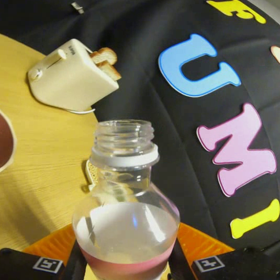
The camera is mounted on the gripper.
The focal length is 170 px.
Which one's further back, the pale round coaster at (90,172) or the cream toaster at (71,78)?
the pale round coaster
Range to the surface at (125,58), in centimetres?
68.6 centimetres
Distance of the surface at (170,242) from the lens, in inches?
3.2 inches
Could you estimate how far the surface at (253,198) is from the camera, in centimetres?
60.9 centimetres
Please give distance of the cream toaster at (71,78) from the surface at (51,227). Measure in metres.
0.331 metres
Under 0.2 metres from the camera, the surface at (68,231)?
yes
